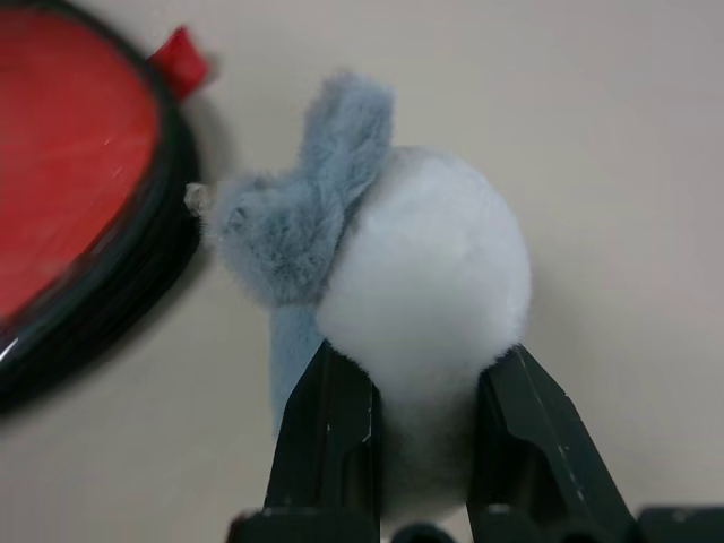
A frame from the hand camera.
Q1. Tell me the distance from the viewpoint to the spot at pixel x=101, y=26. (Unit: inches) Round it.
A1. 8 inches

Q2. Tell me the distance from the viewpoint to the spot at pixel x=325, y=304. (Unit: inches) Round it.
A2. 3 inches

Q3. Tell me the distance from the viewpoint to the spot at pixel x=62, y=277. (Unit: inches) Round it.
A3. 6 inches

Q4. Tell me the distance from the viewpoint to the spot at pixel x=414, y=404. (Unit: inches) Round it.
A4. 3 inches

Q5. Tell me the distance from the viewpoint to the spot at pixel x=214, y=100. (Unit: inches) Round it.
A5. 8 inches

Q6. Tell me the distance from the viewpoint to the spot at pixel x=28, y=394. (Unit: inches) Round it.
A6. 5 inches

